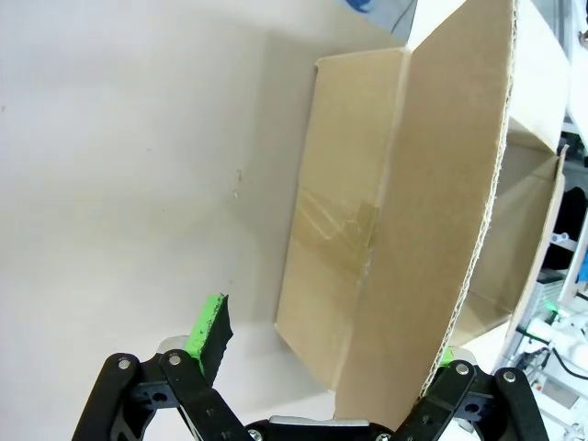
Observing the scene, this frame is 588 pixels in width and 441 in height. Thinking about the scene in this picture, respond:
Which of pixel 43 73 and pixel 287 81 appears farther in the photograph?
pixel 287 81

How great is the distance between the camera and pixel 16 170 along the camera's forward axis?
170mm

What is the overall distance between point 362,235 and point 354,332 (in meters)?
0.064

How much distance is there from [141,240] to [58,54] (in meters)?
0.151

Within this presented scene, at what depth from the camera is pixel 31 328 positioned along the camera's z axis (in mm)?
201

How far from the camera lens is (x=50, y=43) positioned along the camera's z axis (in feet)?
0.511

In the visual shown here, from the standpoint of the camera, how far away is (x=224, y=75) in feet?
0.744

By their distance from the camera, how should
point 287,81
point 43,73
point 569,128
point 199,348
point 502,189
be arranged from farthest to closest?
point 569,128, point 502,189, point 287,81, point 43,73, point 199,348

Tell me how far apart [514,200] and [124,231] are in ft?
1.546

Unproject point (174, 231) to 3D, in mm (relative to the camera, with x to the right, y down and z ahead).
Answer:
(-92, 4, 244)

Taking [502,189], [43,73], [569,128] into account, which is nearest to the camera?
[43,73]

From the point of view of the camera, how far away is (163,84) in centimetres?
20.7

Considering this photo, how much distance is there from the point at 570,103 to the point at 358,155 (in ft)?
2.726

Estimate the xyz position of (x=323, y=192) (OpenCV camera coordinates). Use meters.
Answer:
(0.022, -0.025, 0.249)

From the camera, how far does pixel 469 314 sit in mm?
405

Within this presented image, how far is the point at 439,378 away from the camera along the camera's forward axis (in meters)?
0.091

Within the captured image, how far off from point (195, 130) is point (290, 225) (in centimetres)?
11.8

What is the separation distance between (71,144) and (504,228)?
1.694 ft

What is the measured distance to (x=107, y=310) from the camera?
0.233m

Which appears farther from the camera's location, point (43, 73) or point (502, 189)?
point (502, 189)

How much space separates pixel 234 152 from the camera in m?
0.249

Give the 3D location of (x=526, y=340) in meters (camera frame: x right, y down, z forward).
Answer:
(1.214, 0.602, 1.369)
